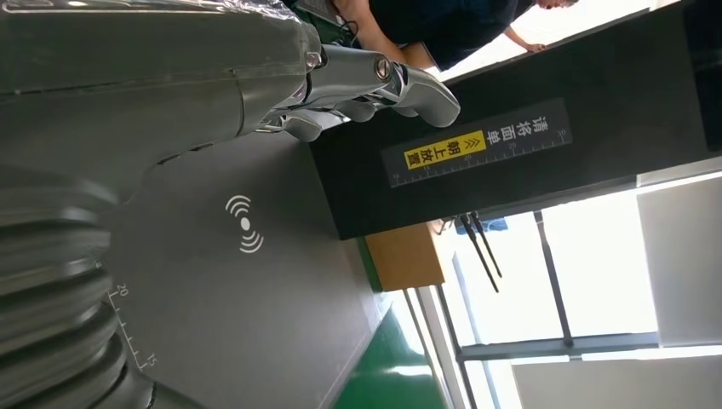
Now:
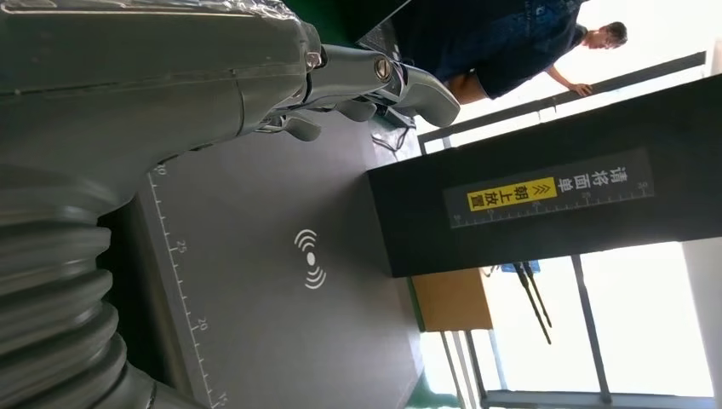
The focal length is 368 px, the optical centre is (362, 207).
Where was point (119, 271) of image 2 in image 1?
hidden
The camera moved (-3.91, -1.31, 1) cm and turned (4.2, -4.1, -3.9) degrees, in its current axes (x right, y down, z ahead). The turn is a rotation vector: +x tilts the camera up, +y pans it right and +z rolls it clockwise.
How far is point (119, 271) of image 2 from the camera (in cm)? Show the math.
In image 1: hidden, so can't triangulate
Estimated depth: about 20.1 cm
